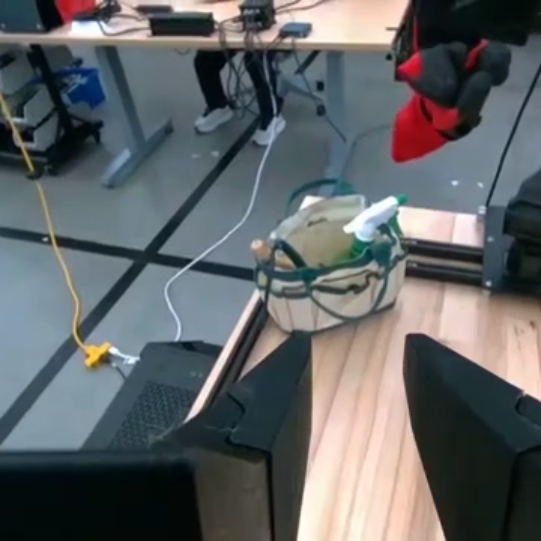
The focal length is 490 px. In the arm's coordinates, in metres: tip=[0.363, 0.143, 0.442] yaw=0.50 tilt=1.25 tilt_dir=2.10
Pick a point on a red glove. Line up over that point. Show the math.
Red glove: at (439, 92)
Spot straight below the gripper: below the picture
Offset right in the picture ≈ 0.079 m
Offset up in the picture ≈ 0.299 m
Picture right, in the arm's axes = (cos(yaw), sin(yaw)) = (cos(0.50), sin(0.50)) = (0.878, 0.479)
Picture up, in the arm's axes = (-sin(yaw), cos(yaw)) = (-0.479, 0.878)
Move = offset right × picture right + offset up × picture up = 0.079 × (0.878, 0.479) + 0.299 × (-0.479, 0.878) = (-0.074, 0.300) m
Goal = tip + move = (0.363, 0.143) + (-0.074, 0.300) = (0.289, 0.443) m
Length of the move = √((-0.074)² + 0.300²) = 0.309 m
Lined up before moving (within 0.02 m)? 0.309 ≥ 0.02, so no
